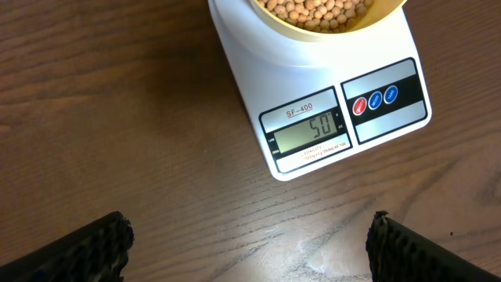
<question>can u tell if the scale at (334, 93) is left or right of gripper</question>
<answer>right</answer>
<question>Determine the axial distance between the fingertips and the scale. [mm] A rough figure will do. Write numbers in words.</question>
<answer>one hundred thirty-five millimetres</answer>
